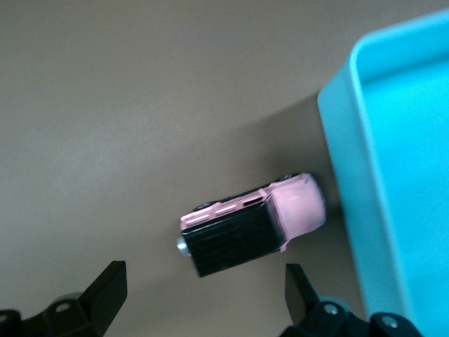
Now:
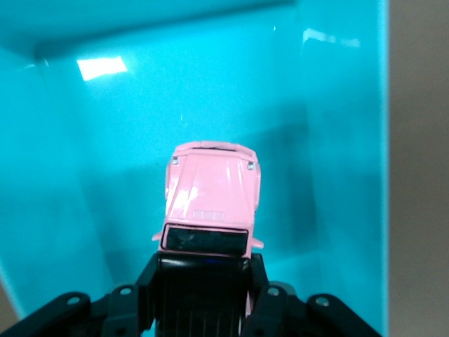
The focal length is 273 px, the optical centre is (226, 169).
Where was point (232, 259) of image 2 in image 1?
moved
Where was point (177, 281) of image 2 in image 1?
moved
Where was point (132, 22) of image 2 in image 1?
[414, 65]
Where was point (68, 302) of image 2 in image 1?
on the gripper
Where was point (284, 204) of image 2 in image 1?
out of view
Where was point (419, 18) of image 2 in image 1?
out of view
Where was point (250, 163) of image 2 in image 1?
moved
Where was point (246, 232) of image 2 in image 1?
moved
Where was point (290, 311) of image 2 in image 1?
on the gripper
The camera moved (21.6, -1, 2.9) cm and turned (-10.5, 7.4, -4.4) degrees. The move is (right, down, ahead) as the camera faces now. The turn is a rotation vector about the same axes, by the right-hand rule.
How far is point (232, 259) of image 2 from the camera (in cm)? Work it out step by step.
Match in image 1: it moved, so can't triangulate
Estimated depth ≈ 12.9 cm
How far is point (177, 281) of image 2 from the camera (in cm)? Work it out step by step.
Match in image 1: it moved, so can't triangulate
Estimated depth ≈ 12.6 cm
